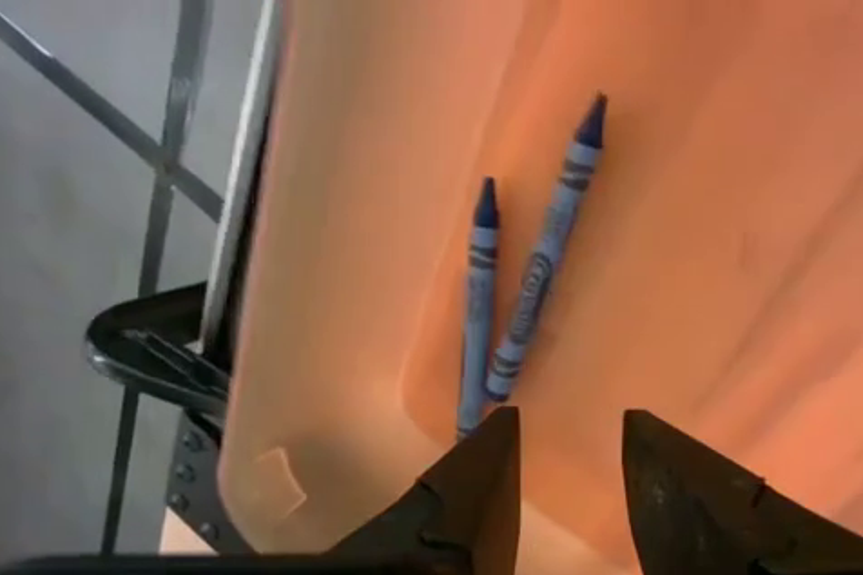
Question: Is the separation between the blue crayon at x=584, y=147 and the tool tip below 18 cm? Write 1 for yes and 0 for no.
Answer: 1

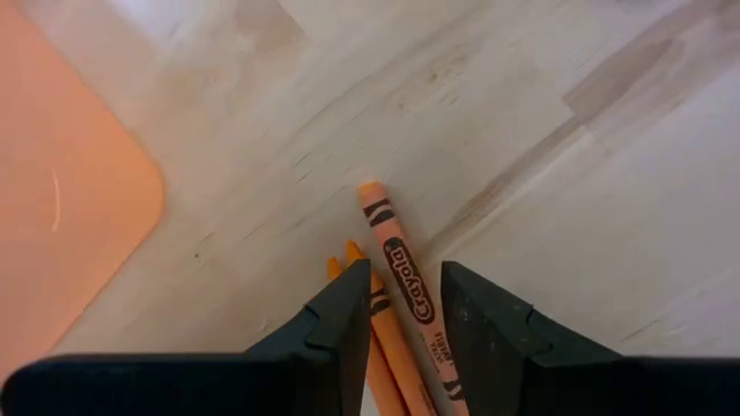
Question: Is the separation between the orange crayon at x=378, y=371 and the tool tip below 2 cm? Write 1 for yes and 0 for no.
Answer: 0

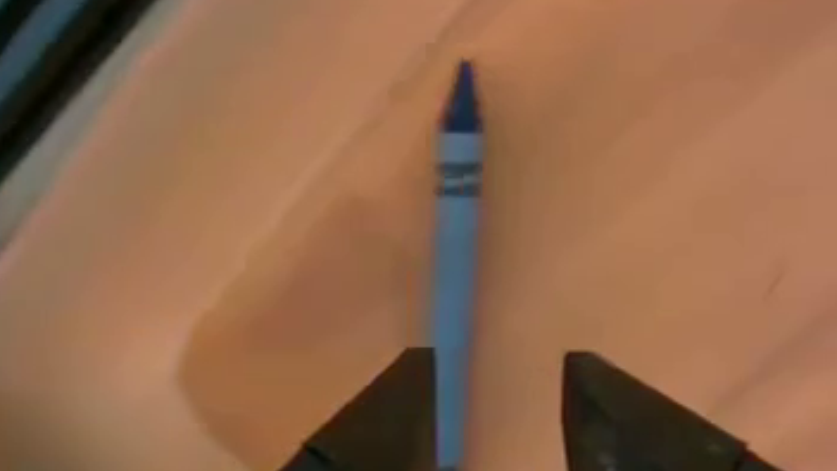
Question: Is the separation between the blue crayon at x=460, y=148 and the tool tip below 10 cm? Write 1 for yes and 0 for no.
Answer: 1

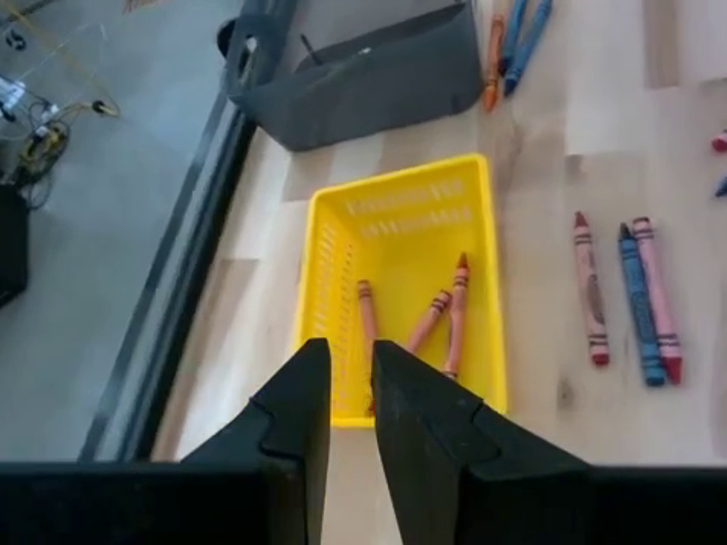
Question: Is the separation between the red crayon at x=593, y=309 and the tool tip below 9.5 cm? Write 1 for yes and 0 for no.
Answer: 0

